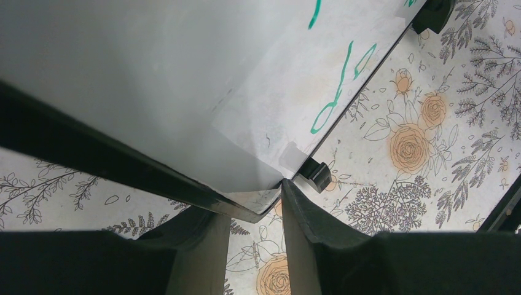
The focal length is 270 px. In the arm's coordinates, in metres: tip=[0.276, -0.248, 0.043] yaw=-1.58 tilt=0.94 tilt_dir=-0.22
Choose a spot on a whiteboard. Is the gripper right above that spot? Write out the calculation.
Whiteboard: at (217, 82)
Where the gripper would land: (257, 183)
Error right in the image ≈ -0.032 m
Error up in the image ≈ 0.028 m
Image right, in the arm's axes = (cos(yaw), sin(yaw)) = (cos(-1.58), sin(-1.58)) = (-0.009, -1.000)
Image up, in the arm's axes = (-sin(yaw), cos(yaw)) = (1.000, -0.009)
Move = error right × image right + error up × image up = -0.032 × (-0.009, -1.000) + 0.028 × (1.000, -0.009) = (0.028, 0.032) m
New position = tip + move = (0.276, -0.248) + (0.028, 0.032) = (0.304, -0.216) m
Length of the move = √(0.028² + 0.032²) = 0.043 m
Lined up (within 0.02 m)? 0.043 ≥ 0.02, so no
